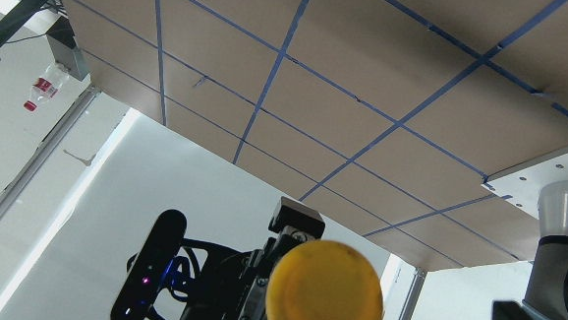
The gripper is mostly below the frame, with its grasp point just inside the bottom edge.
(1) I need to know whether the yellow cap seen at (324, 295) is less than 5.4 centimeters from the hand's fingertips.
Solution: yep
